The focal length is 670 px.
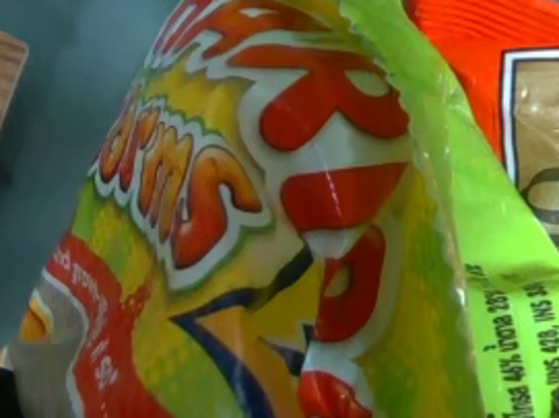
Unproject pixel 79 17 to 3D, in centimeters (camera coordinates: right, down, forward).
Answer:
(-3.7, -3.6, 12.8)

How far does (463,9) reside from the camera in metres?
0.095

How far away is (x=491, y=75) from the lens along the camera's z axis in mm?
94

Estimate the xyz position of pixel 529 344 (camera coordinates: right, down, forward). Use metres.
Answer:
(0.028, 0.015, 0.072)

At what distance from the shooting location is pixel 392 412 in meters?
0.065

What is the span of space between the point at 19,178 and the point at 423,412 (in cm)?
9.6

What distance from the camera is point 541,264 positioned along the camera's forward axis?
7.9 cm

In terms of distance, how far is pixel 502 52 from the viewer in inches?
3.73

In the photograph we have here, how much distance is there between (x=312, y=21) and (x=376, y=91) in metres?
0.014

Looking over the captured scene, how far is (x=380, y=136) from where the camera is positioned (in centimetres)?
7.3

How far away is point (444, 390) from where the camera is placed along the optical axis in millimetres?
63

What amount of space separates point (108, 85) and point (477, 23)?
72 millimetres

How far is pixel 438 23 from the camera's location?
96mm

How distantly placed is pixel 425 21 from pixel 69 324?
6.5 centimetres

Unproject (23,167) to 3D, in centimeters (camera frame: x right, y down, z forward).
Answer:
(-4.7, -0.8, 13.2)

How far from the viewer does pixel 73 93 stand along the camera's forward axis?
0.132 meters

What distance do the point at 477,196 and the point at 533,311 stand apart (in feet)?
0.048
